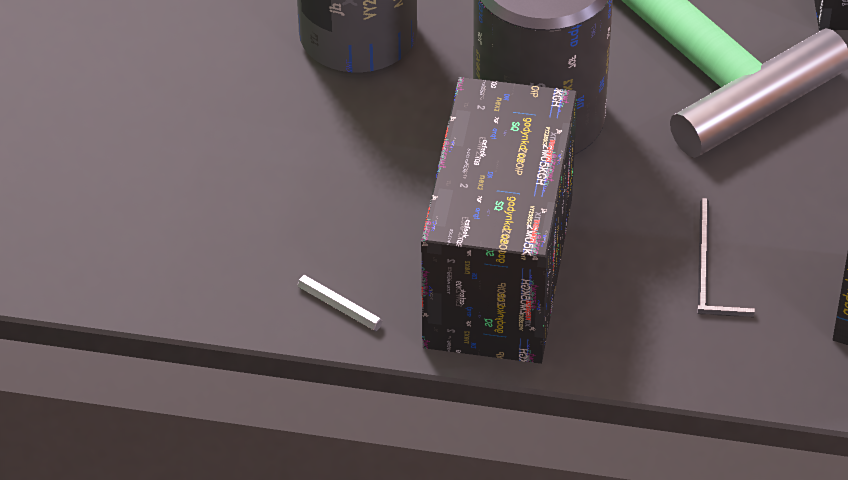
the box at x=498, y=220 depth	1.34 meters.
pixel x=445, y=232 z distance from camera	1.34 meters.
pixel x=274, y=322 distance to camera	1.41 meters.
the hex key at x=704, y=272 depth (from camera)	1.43 meters.
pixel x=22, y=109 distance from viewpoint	1.51 meters.
